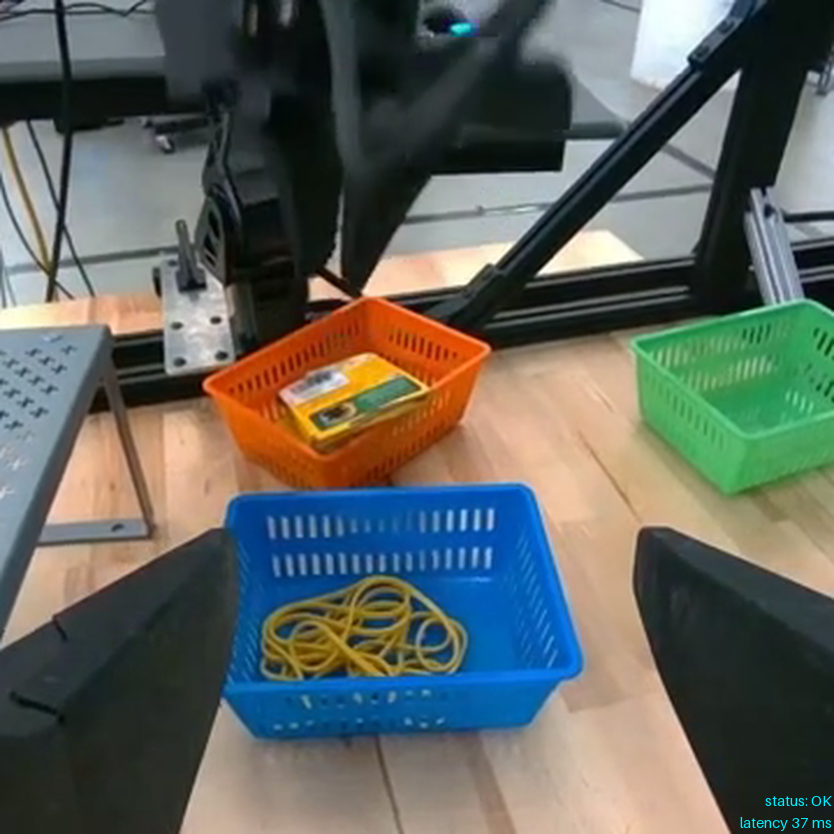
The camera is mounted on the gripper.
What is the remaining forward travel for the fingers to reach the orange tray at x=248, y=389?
approx. 36 centimetres
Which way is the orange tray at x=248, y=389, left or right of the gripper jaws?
left
